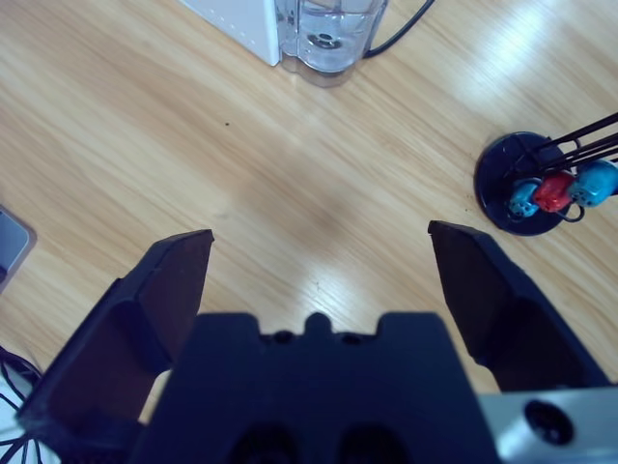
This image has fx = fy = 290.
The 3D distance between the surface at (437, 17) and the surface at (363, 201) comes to twenty-two centimetres.
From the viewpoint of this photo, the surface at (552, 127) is thirty-one centimetres away.
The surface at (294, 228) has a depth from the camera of twenty-nine centimetres.
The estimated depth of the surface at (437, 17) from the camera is thirty-one centimetres.
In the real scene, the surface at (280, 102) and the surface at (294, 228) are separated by thirteen centimetres, point to point.
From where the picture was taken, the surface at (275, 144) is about twenty-nine centimetres away.
